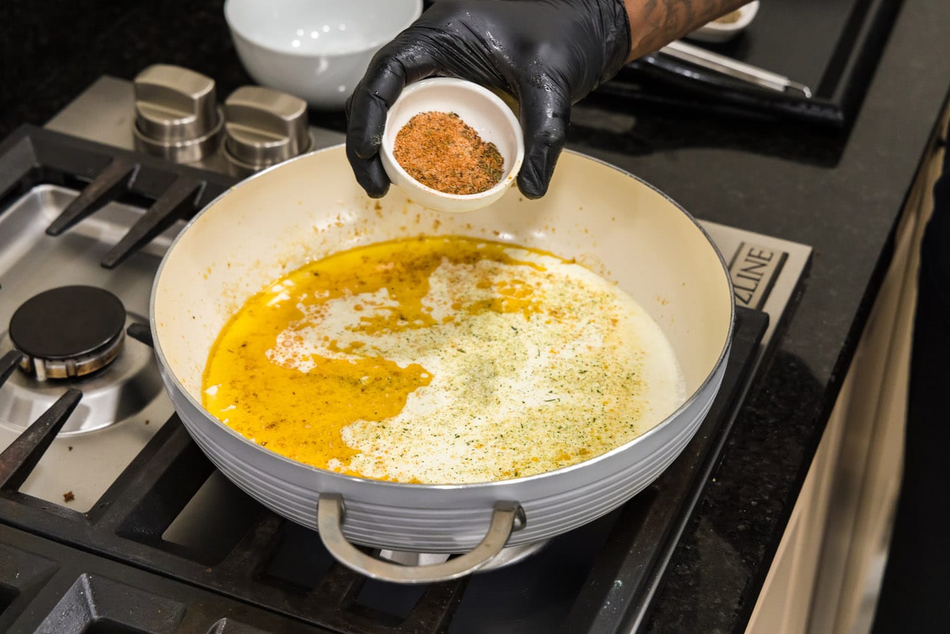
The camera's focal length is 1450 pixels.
Of the two, the burner cap at (68,331) and the skillet handle at (413,573), the one nearest the camera is the skillet handle.
To fit around the small white bowl at (471,114), the fingers should spread 7.0 cm.
A gripper closing on the burner cap at (68,331) needs an opening of about 6.1 cm.
The z-distance from the camera to the small white bowl at (471,114) is 78.3 cm.
